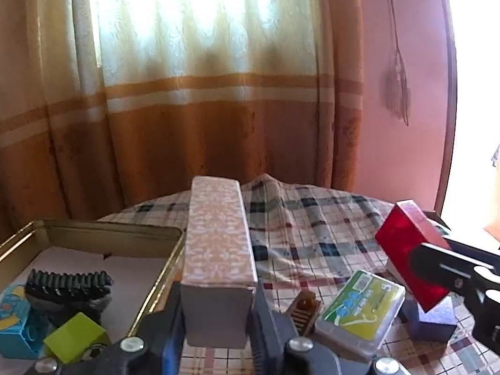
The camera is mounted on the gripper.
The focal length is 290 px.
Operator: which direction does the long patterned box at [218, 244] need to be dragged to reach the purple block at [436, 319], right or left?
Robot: Right
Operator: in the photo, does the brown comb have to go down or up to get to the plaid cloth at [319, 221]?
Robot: Up
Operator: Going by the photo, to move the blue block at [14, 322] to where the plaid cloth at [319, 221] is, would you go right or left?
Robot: Right
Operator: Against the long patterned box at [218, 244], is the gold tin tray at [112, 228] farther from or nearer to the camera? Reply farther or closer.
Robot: Farther
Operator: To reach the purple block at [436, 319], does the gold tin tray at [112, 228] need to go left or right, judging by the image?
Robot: Right
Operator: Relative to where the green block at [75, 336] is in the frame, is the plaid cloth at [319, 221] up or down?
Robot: Up
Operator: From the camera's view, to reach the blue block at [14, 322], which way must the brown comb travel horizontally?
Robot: Left
